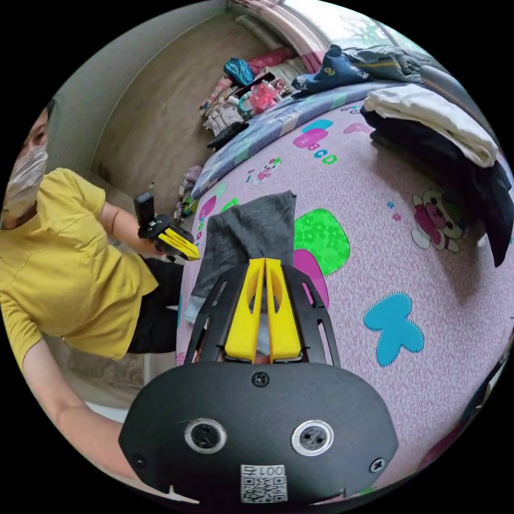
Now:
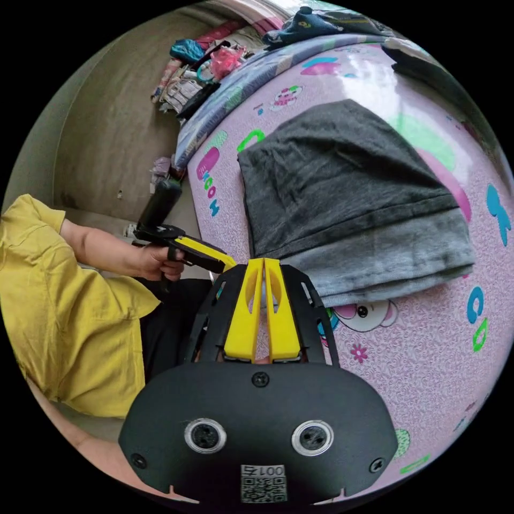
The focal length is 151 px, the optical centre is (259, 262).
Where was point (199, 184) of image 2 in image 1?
[197, 223]
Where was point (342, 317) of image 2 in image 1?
hidden
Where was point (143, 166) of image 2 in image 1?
[179, 168]
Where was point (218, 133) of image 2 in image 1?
[223, 183]
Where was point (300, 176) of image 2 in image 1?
[222, 255]
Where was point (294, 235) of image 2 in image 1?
[207, 287]
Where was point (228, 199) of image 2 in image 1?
[203, 247]
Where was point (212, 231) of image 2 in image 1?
[190, 263]
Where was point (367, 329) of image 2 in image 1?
hidden
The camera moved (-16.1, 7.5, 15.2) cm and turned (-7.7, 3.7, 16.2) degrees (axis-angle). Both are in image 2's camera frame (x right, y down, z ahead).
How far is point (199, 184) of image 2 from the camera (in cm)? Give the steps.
Match in image 1: (197, 223)
Lens distortion: too large to triangulate
Depth by eye ≈ 39.6 cm
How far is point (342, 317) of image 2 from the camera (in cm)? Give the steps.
Match in image 1: hidden, so can't triangulate
Depth by eye ≈ 14.5 cm
